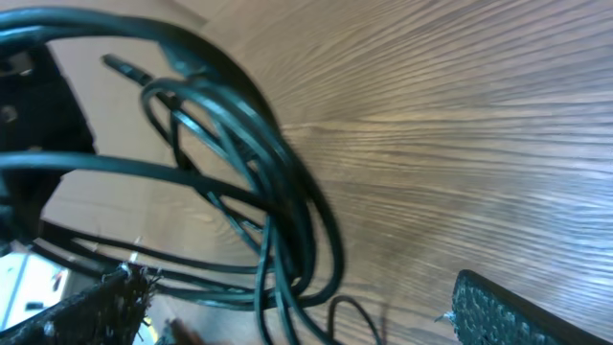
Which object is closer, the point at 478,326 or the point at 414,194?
the point at 478,326

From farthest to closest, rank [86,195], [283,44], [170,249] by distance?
[86,195]
[170,249]
[283,44]

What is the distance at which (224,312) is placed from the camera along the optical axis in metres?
0.451

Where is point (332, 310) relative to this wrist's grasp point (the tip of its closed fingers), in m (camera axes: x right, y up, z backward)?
(0.029, -0.102, -0.207)

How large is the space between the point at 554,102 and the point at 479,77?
5.9 centimetres

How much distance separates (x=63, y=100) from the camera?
166mm

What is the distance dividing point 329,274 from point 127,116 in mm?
803

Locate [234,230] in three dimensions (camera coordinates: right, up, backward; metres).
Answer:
(-0.109, -0.094, -0.489)

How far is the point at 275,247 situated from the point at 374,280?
19.1 centimetres

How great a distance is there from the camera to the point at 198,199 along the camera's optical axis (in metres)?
0.631

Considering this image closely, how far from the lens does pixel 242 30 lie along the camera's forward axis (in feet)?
2.298

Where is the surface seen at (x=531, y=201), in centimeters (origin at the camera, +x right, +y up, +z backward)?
(14.9, -2.0, -20.2)

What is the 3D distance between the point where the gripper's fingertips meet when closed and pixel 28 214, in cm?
9.8

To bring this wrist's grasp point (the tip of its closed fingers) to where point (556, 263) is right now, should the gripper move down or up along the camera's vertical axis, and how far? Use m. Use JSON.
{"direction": "down", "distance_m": 0.021}

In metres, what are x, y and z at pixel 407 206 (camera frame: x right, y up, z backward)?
(0.090, -0.031, -0.270)

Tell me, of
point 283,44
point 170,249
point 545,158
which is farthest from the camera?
point 170,249

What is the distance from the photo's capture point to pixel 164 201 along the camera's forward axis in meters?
0.806

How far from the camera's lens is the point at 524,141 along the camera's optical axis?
214 millimetres

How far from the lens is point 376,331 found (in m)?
0.262

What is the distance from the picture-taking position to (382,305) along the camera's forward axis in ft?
0.866

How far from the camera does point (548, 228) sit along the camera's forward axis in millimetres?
192

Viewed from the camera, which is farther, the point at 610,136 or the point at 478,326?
the point at 610,136

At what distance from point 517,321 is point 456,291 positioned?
0.026m

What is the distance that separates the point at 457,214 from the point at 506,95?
96mm

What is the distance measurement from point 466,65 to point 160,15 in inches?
37.23

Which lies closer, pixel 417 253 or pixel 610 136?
pixel 610 136

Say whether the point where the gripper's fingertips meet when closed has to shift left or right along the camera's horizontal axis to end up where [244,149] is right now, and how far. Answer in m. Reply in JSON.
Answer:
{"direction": "left", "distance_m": 0.019}
